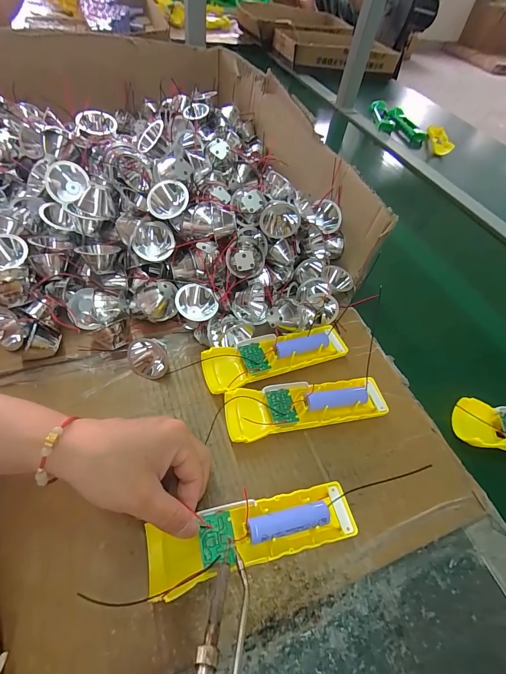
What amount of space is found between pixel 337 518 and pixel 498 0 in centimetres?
260.1

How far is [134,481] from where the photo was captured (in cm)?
21.0

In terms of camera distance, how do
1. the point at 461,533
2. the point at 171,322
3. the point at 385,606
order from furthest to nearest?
the point at 171,322 > the point at 461,533 > the point at 385,606

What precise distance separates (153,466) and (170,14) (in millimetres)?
1253

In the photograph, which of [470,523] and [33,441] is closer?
[33,441]

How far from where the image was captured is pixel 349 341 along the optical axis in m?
0.395

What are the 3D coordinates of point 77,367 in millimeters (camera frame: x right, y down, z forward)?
(-178, 31, 336)

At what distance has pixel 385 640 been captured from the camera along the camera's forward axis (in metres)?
0.240

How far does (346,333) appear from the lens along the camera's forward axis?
40.0 centimetres

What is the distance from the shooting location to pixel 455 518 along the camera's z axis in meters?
0.284

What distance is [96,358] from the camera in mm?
343

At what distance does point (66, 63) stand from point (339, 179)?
50.6cm

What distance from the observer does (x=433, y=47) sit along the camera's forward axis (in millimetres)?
1963

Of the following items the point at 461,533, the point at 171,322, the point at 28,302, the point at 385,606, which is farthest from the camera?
the point at 171,322

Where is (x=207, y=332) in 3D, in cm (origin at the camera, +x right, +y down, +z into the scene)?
(-4.9, -0.5, 35.9)

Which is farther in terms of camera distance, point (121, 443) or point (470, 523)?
point (470, 523)

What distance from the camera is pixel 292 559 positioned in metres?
0.262

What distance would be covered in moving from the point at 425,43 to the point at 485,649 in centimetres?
274.4

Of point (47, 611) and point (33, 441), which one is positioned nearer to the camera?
point (33, 441)

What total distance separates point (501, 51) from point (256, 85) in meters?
2.353

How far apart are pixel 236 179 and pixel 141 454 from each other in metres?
0.298

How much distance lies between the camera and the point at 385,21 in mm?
942

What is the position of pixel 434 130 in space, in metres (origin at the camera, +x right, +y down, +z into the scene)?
(0.405, -0.461, 0.741)
